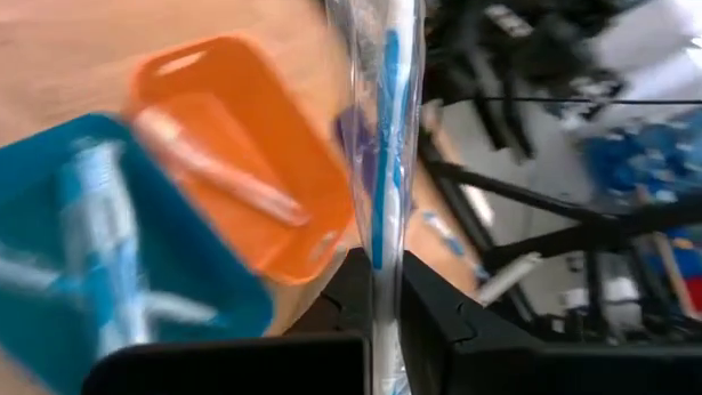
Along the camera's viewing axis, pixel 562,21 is 41.5 cm out.
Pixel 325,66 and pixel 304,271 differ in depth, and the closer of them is pixel 304,271.
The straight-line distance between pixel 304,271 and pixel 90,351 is 15.6 cm.
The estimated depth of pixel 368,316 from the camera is 6.7 cm.
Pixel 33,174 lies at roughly 22.6 cm from the camera.
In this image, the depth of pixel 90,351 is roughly 23.7 cm.
